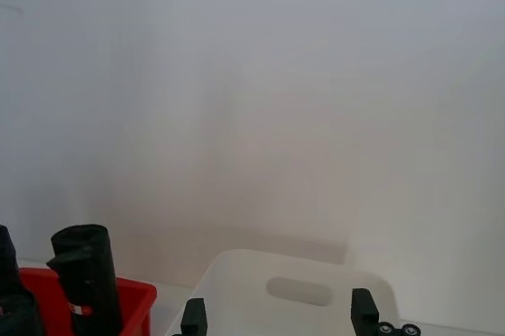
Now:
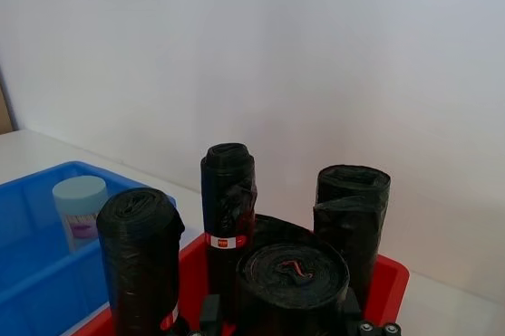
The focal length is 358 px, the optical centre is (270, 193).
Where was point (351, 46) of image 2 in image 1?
[99, 125]
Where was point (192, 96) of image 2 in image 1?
out of view
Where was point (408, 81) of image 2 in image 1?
[145, 148]
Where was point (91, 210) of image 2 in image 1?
out of view
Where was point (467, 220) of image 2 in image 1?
[210, 242]
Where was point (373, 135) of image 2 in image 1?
[131, 189]
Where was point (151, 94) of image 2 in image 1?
out of view
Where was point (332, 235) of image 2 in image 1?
[67, 278]
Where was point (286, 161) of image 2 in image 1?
[70, 216]
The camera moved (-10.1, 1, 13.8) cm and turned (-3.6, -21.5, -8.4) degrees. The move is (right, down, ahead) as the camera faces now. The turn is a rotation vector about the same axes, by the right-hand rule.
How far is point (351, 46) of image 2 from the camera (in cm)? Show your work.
In image 1: (99, 125)
Lens distortion: small
Without the rotation = (99, 125) rotated by (3.6, 21.5, 8.4) degrees = (255, 96)
Disparity in x = 255 - 351 = -96 px
Pixels from centre = 255 - 270 = -15 px
Depth = (focal length * move right - pixels from centre * move ahead) / disparity = (358 * (-10.1) - (-15) * 13.8) / (-96) = (-3615.8 - (-207)) / (-96) = -3408.8 / (-96) = 35.5 cm
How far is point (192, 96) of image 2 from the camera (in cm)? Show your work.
In image 1: out of view, so can't triangulate
Depth ~ 47.3 cm
